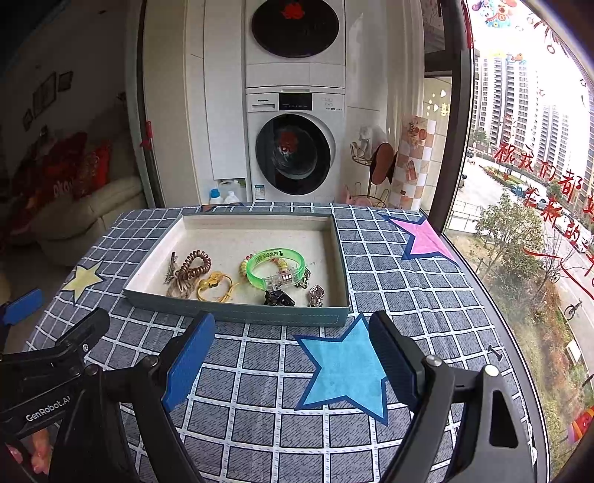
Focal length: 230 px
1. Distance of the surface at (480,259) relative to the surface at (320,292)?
Approximately 1.168 metres.
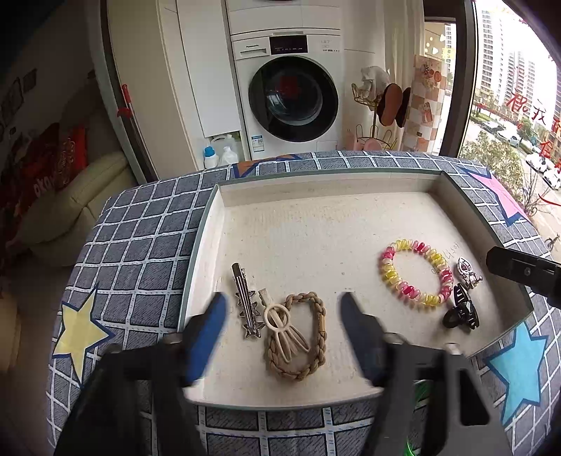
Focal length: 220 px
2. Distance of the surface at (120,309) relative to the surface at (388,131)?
Approximately 1.426 metres.
